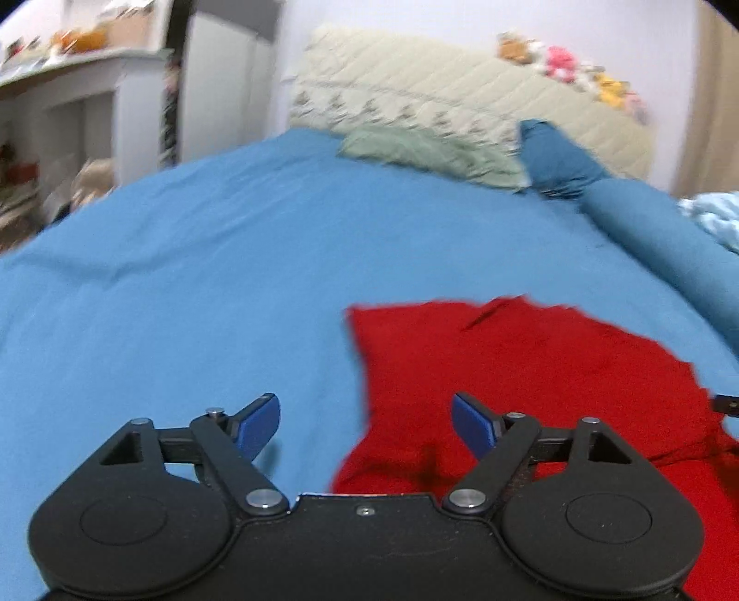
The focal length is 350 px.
### Now find how far the cream quilted headboard at <462, 93> is from pixel <539, 159>. In cm, please. Digits only.
42.3

### How much larger is the depth of the green cloth at <429, 154> than that of the blue bed sheet at <184, 287>? In cm, please. Digits only.
70.0

### What's the camera depth reading for the cream quilted headboard at <462, 93>? In cm, please. Digits only.
115.4

### Find the distance between the red garment at <530, 383> and the camera. In cm, please. Digits only.
23.6

### depth of pixel <443, 484>
In cm, please. Digits only.
16.5

### Estimate the real-world distance between the green cloth at <429, 154> and the blue bed sheet at <184, 287>. In cm, please. Digits only.
93.1

### So how far away from us is pixel <178, 55> in this picture? In cm, please. Digits only.
72.5

### Relative to pixel <184, 328>, how far back does pixel <580, 75> sit? In cm, please. Digits only.
81.6

